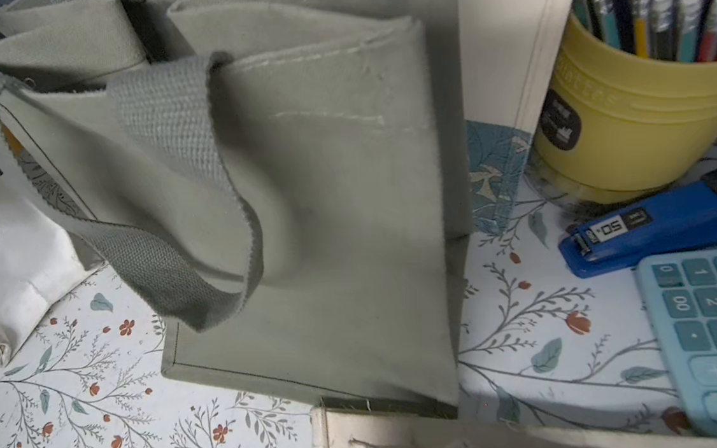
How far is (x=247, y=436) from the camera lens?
0.338m

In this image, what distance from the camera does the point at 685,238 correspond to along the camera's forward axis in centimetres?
38.6

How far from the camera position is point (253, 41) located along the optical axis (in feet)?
0.411

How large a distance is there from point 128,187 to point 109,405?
0.923 ft

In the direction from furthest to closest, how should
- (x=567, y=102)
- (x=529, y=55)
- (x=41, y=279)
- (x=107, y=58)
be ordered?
(x=41, y=279) > (x=567, y=102) > (x=529, y=55) > (x=107, y=58)

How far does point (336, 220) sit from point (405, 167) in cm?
4.2

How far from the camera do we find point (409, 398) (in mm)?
334

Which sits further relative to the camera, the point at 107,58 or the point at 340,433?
the point at 340,433

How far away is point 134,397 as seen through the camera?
35.7cm

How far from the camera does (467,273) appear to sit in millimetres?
399

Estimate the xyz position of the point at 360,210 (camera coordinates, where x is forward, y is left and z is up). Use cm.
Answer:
(16.5, 0.1, 0.5)

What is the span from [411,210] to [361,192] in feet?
0.060

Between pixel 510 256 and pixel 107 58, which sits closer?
pixel 107 58

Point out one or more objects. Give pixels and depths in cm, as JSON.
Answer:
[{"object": "yellow pencil cup", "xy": [647, 112], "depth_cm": 31.7}]

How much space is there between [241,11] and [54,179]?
12.1cm

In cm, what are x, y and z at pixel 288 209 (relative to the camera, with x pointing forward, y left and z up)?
(17.6, 3.0, 0.6)

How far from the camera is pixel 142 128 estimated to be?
0.384 feet

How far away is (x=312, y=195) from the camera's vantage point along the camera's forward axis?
163 mm
